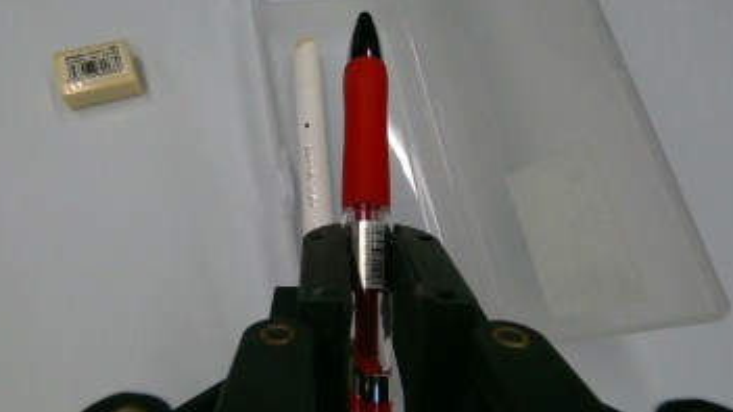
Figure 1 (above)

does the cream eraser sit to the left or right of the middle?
left
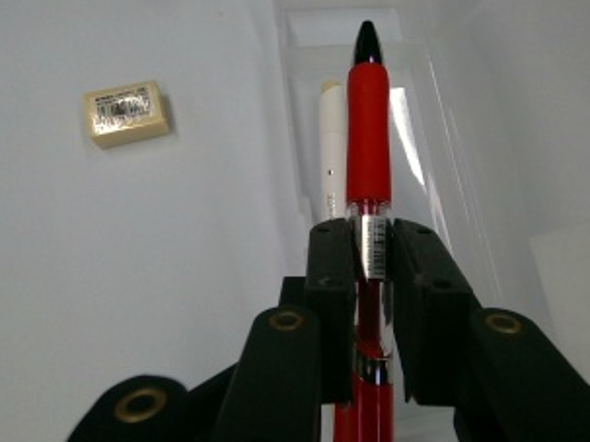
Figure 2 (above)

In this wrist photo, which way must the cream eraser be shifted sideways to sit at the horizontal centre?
right
